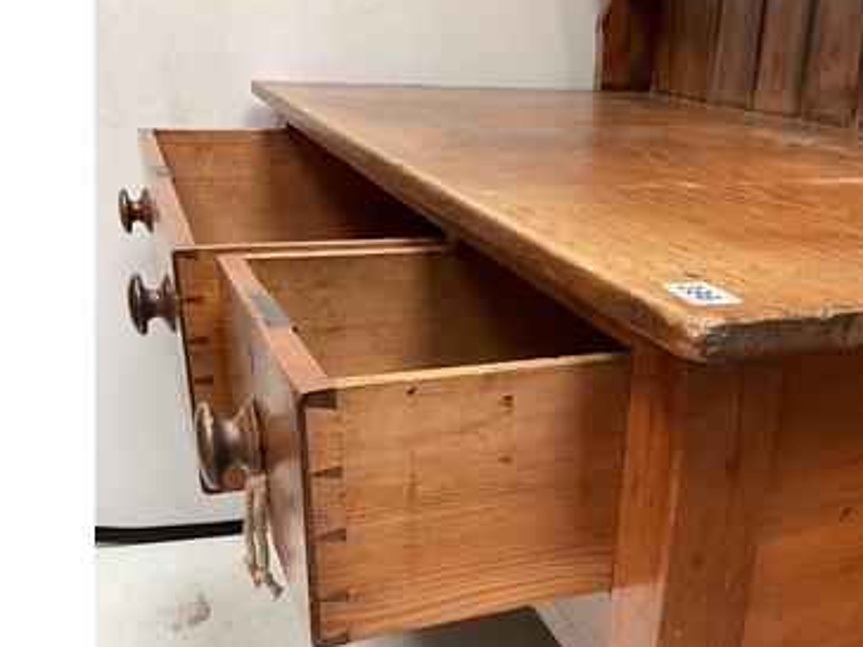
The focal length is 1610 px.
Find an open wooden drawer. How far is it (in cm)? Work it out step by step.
Location: (418, 437)
Endpoints: (224, 304), (612, 555)
Apparent span = sqrt((612 - 224)^2 + (555 - 304)^2) = 462 px
Actual span ≈ 33.9 cm
Depth = focal length * actual span / apparent span = 1610 * 33.9 / 462 = 118.1 cm
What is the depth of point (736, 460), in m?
1.136
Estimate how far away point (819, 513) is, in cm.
120.9
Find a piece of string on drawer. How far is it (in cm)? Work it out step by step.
Location: (257, 534)
Endpoints: (252, 477), (273, 596)
Apparent span = sqrt((273 - 252)^2 + (596 - 477)^2) = 121 px
Actual span ≈ 9.5 cm
Depth = focal length * actual span / apparent span = 1610 * 9.5 / 121 = 126.4 cm
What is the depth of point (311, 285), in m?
1.452
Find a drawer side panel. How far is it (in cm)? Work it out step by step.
Location: (463, 494)
Endpoints: (314, 565), (624, 420)
Apparent span = sqrt((624 - 314)^2 + (565 - 420)^2) = 342 px
Actual span ≈ 24.7 cm
Depth = focal length * actual span / apparent span = 1610 * 24.7 / 342 = 116.3 cm
